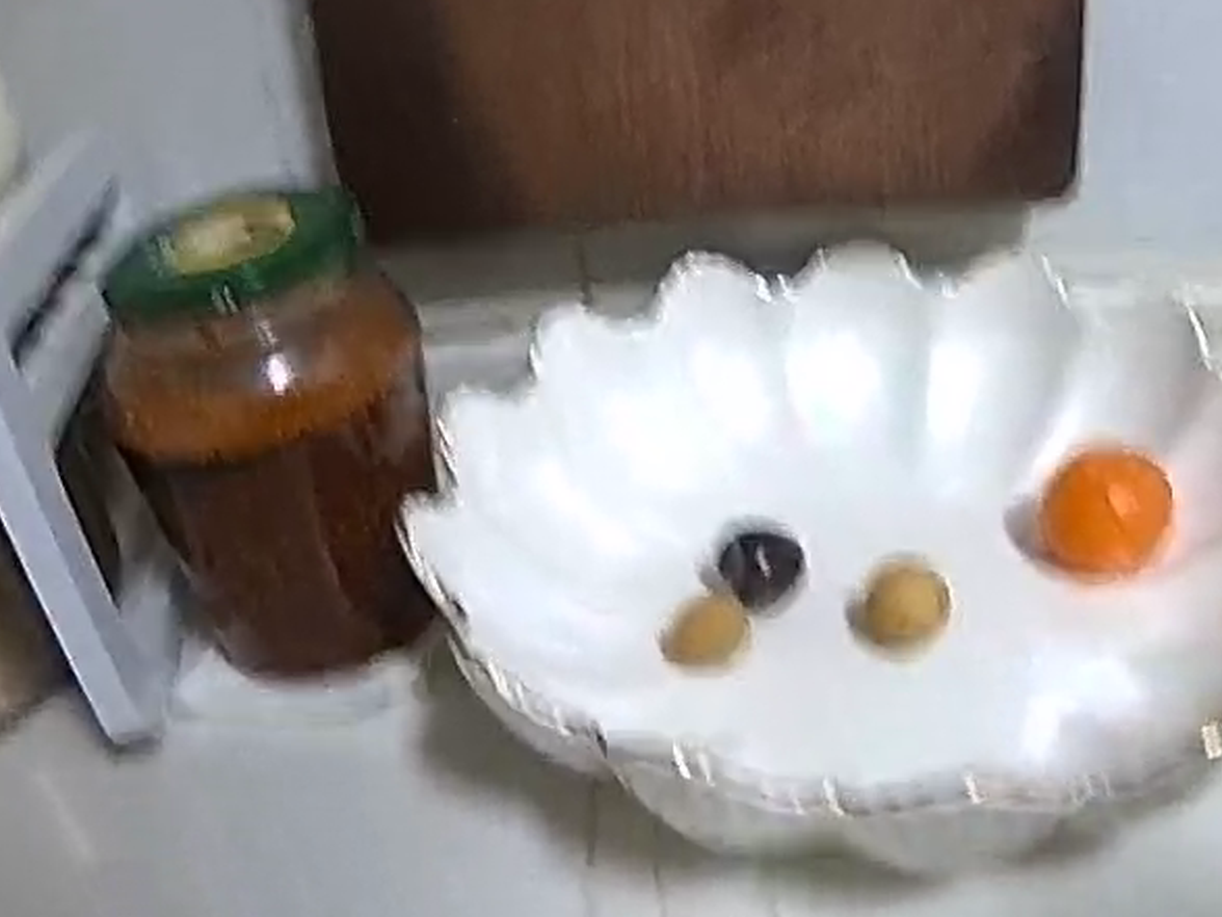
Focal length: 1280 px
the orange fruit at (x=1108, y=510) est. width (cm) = 4.4
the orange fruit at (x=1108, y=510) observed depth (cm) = 39.4
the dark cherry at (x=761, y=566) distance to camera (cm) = 39.7
